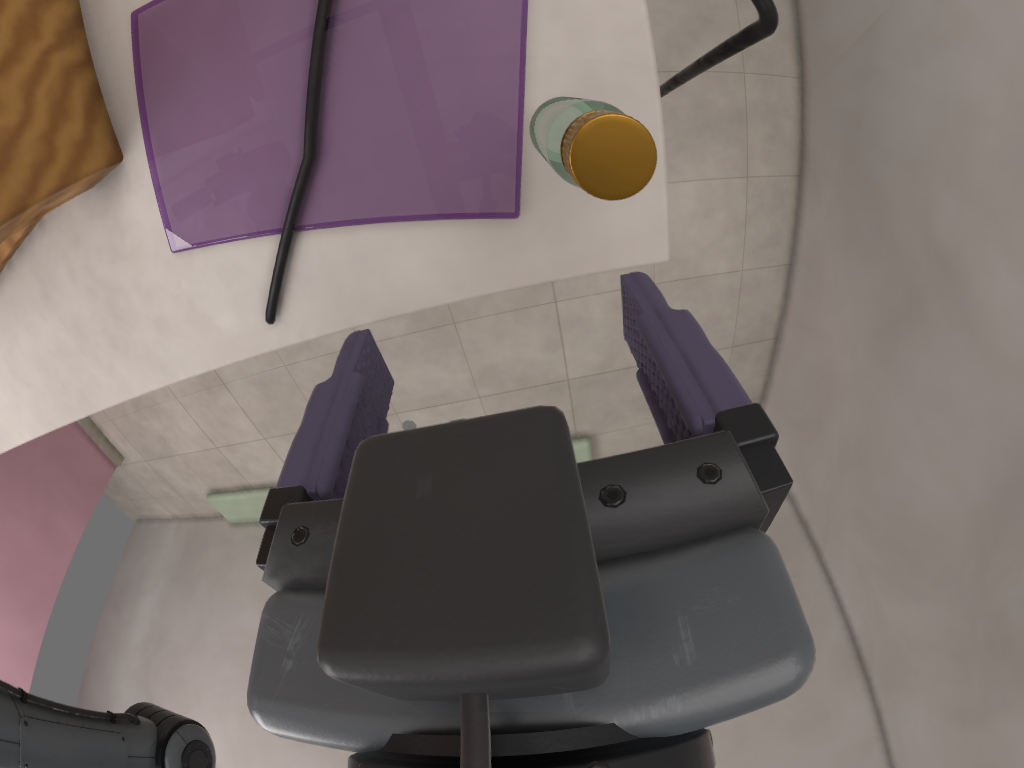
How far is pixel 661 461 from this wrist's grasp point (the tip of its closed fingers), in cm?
9.8

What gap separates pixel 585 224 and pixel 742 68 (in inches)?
38.19

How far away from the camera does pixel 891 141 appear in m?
0.531

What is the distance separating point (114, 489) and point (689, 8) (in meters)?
3.462

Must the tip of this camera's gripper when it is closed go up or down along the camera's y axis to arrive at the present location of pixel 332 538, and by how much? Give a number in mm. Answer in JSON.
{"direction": "down", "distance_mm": 50}

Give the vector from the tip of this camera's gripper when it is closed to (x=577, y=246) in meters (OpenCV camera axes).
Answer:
(0.055, -0.085, 0.150)

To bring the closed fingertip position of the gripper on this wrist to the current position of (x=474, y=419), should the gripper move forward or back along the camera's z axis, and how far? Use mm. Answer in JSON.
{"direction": "back", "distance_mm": 100}

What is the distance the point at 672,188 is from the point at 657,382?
1.058 meters

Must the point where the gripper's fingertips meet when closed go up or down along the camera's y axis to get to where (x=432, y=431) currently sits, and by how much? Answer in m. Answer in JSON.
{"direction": "down", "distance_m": 0.027}

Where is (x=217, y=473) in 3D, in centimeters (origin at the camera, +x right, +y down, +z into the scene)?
(-139.0, 42.2, 160.3)

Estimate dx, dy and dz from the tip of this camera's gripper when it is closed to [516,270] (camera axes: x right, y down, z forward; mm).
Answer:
(8, -68, 160)

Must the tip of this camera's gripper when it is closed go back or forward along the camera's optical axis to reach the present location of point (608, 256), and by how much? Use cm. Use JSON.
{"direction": "forward", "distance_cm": 15.6}

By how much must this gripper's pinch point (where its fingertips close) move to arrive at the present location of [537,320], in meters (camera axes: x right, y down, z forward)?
(0.080, -0.166, 1.056)

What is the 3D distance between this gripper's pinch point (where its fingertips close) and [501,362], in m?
1.149

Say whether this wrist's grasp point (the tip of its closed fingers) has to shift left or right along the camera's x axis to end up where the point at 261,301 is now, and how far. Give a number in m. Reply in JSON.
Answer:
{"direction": "left", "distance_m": 0.212}

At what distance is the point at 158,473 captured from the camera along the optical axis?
160.2cm

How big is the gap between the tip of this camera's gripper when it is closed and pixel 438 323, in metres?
1.072

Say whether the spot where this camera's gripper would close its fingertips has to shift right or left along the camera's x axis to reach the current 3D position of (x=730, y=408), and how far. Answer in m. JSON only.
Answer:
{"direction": "right", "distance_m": 0.055}

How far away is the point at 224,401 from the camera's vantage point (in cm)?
132.7

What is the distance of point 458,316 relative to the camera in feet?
3.892
